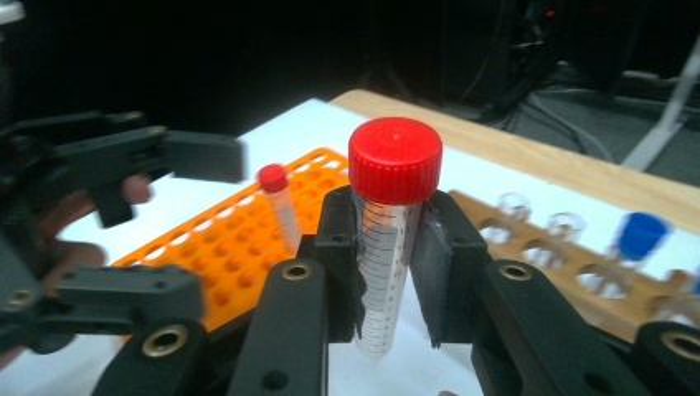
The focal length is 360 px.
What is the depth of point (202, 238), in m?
0.313
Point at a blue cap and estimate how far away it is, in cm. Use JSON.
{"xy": [644, 230], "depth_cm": 15.9}
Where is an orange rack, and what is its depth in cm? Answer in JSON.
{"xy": [227, 243], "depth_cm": 30.4}
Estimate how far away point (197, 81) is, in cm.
103.1
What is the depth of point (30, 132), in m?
0.164
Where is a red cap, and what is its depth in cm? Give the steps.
Pixel: (395, 155)
Edge pixels: (349, 160), (439, 160)
Apparent size = 439 − 349 = 90 px
Physical size ≈ 2.0 cm
Depth = focal length × physical size ÷ apparent size = 360 × 2.0 ÷ 90 = 8.0 cm
